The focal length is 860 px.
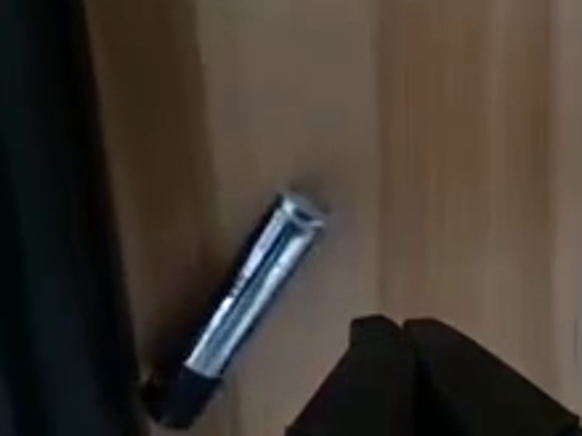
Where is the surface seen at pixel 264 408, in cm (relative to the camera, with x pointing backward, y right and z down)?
(-14.2, -0.4, 3.1)

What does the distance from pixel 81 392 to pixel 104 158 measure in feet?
0.114

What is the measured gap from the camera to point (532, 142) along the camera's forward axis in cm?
12.3

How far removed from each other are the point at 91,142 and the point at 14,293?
2.4 centimetres

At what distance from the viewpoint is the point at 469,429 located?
0.073 metres

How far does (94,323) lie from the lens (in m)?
0.128

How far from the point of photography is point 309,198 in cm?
12.9

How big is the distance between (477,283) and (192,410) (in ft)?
0.163

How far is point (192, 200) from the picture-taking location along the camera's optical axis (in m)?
0.131

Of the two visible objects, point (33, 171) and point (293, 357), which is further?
point (293, 357)

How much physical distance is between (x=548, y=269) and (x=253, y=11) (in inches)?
2.28

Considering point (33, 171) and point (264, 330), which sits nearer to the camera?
point (33, 171)

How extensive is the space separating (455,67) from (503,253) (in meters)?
0.029

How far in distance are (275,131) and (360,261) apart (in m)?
0.024

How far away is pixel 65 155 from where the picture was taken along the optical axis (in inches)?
4.75

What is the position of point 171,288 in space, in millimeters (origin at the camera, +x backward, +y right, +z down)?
(-136, -19, 11)

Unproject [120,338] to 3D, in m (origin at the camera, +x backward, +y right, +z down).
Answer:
(-0.136, -0.027, 0.019)

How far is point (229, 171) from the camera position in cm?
12.9

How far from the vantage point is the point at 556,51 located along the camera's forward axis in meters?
0.118

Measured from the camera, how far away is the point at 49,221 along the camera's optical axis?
12.0 cm
